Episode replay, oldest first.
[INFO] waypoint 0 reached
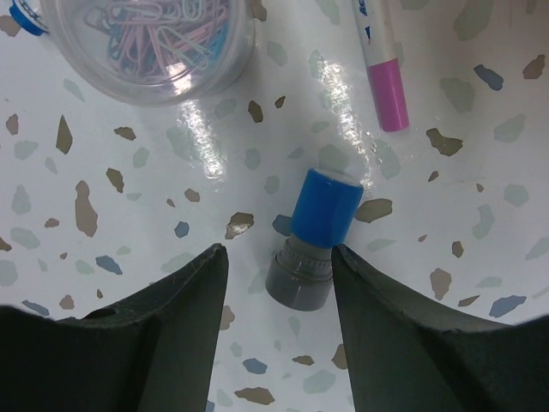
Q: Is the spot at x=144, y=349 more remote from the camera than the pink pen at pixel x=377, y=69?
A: No.
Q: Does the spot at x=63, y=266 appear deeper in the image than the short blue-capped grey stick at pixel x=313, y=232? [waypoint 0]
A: Yes.
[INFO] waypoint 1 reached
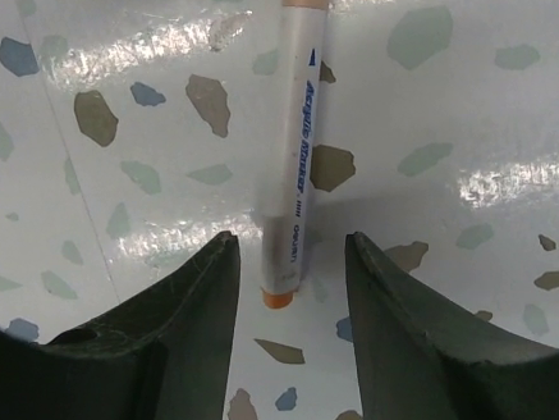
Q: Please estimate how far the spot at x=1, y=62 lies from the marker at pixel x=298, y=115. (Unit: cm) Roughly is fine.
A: 10
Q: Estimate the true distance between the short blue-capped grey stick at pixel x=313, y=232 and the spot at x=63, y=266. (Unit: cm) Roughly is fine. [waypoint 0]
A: 15
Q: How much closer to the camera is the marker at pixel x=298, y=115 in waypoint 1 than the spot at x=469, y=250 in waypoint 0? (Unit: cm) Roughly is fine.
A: 4
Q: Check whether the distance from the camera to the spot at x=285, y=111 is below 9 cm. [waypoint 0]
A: No.
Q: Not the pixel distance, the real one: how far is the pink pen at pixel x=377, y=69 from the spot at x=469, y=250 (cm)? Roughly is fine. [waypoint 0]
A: 11
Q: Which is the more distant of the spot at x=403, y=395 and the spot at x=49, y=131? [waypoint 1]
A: spot at x=49, y=131
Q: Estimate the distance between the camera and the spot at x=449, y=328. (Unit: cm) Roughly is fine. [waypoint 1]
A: 8
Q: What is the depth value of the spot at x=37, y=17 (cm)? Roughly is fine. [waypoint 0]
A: 13
